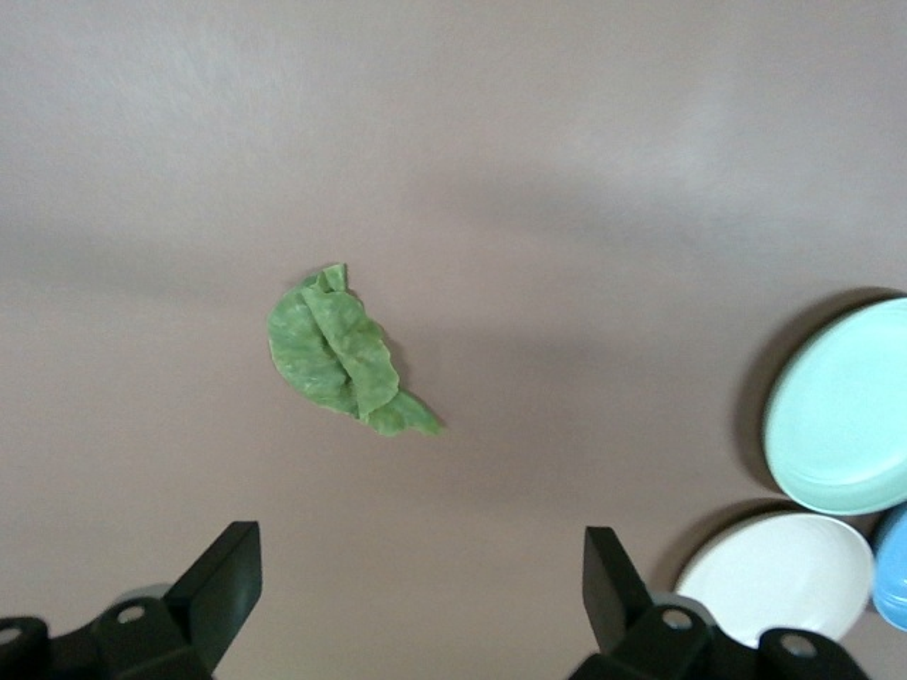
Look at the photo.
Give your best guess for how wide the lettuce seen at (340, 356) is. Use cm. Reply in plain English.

roughly 7.1 cm

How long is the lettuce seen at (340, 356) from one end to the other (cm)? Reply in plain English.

Approximately 12.9 cm.

